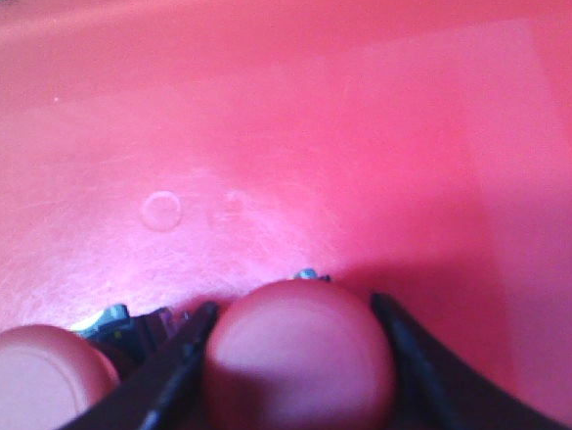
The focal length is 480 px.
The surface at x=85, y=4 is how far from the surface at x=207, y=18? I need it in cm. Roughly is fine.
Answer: Estimated: 6 centimetres.
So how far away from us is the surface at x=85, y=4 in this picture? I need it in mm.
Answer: 209 millimetres from the camera.
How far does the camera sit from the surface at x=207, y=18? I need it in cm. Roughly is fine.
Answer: Somewhere near 20 centimetres.
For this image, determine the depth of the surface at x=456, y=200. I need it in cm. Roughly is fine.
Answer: The camera is 17 centimetres from the surface at x=456, y=200.
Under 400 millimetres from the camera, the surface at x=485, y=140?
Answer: Yes
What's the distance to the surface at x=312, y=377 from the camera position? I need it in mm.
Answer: Roughly 88 millimetres.
